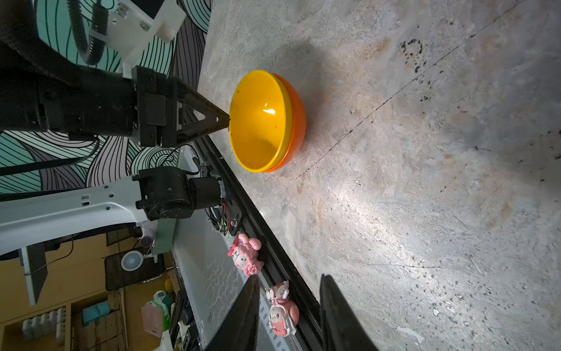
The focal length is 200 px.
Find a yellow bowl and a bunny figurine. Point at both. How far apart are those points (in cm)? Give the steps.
Yellow bowl: pixel (260, 106), depth: about 27.5 cm
Bunny figurine: pixel (244, 249), depth: about 33.3 cm
Difference across the image: about 21.0 cm
Depth difference = 33.3 - 27.5 = 5.8 cm
Total distance = sqrt(difference across the image^2 + depth difference^2) = sqrt(21.0^2 + 5.8^2) = 21.8 cm
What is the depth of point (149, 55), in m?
0.484
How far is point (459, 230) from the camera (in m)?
0.160
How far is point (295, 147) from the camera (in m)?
0.226
